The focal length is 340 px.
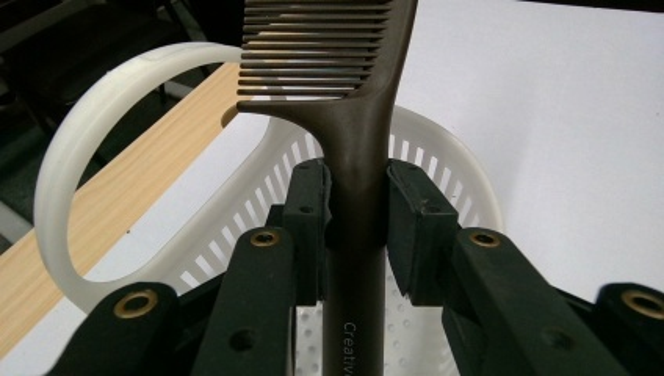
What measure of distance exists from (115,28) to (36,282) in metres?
0.946

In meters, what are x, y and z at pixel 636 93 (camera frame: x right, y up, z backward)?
(0.236, 0.074, -0.261)

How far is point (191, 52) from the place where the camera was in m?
0.091

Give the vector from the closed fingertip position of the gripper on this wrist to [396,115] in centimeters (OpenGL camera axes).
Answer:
(1.6, 3.1, -2.3)

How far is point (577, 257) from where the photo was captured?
0.186m

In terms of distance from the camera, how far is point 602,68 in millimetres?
284

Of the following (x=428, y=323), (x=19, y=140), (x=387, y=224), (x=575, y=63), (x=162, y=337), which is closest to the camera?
(x=162, y=337)

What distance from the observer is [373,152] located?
97mm

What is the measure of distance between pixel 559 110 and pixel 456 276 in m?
0.248

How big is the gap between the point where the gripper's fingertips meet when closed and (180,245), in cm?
6.3

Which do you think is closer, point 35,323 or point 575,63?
point 35,323

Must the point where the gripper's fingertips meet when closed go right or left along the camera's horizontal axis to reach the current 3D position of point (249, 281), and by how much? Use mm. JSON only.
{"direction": "left", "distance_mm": 25}

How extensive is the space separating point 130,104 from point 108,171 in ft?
0.866

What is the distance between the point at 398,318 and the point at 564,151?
0.552 feet

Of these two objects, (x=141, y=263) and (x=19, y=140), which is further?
(x=19, y=140)

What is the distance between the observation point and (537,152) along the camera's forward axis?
0.235 metres

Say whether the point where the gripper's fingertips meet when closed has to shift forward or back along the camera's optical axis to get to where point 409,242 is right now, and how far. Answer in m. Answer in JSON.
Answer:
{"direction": "back", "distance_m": 0.029}

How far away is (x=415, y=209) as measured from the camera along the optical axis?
0.260 ft

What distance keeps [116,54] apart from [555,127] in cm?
99.2

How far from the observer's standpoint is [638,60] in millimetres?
286

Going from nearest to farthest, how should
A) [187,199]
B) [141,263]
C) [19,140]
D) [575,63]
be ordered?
[141,263] < [187,199] < [575,63] < [19,140]

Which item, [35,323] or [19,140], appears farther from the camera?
[19,140]

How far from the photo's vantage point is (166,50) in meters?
0.087

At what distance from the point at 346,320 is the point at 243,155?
188 millimetres

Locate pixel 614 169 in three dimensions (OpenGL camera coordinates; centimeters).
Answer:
(18.4, 1.2, -21.9)

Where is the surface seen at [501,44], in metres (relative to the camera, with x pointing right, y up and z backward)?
(0.161, 0.136, -0.320)

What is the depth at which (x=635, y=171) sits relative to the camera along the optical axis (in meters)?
0.217
